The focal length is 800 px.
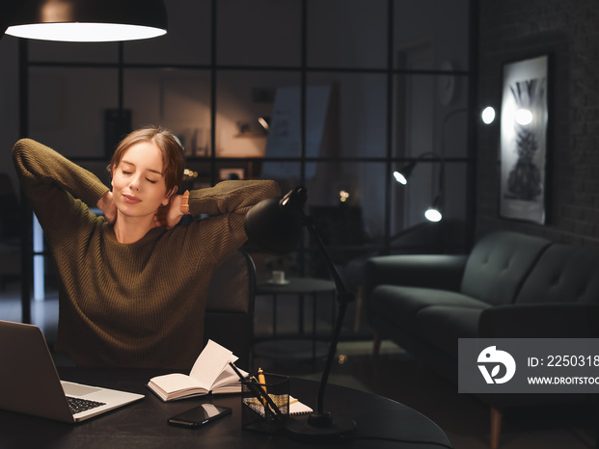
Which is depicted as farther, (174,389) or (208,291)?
(208,291)

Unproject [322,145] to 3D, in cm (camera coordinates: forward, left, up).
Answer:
(534, -16, 53)

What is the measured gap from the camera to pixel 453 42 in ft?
18.0

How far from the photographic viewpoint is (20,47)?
4.97 metres

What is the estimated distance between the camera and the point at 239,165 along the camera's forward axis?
17.2ft

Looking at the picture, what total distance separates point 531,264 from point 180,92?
243 cm

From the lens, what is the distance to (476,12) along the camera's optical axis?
18.0 feet

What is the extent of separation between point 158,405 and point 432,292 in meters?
3.24

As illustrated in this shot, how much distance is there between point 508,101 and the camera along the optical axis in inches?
196

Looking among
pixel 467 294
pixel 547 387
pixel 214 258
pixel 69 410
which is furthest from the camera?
pixel 467 294

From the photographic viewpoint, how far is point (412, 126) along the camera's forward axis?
5.45m

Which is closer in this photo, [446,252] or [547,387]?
[547,387]

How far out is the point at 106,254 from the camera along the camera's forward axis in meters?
2.13

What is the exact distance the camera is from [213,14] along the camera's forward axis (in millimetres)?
5126

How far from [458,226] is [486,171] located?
454 mm

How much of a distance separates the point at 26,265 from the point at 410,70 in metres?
2.82

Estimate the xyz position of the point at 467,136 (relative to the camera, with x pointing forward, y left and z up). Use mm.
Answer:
(5542, -1168, 614)

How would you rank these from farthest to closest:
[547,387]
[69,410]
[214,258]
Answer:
[547,387] → [214,258] → [69,410]

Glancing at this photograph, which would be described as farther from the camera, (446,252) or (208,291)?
(446,252)

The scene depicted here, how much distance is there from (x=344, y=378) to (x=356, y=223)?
1.27 m

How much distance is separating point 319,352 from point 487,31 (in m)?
2.42

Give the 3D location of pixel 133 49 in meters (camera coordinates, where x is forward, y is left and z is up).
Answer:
(5.09, 1.06, 1.11)

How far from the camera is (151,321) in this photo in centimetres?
209
